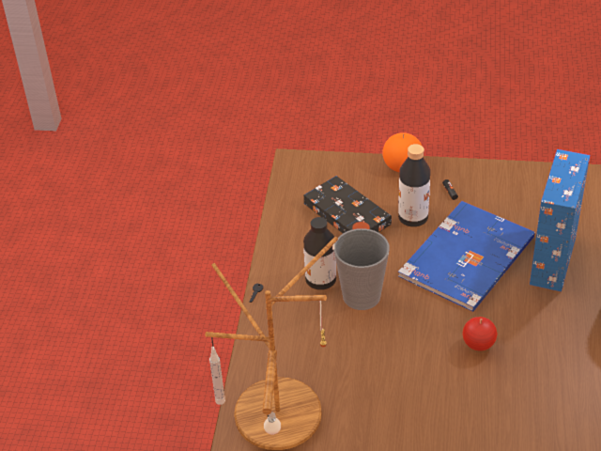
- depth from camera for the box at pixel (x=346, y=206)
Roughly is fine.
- 2.3 meters
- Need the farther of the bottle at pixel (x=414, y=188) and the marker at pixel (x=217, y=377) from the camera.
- The bottle
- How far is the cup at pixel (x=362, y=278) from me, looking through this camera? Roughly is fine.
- 1.8 meters
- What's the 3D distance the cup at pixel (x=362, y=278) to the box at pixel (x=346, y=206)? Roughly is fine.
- 0.5 meters
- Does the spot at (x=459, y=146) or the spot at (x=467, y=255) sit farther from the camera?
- The spot at (x=459, y=146)
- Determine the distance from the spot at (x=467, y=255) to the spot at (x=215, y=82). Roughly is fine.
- 1.9 meters
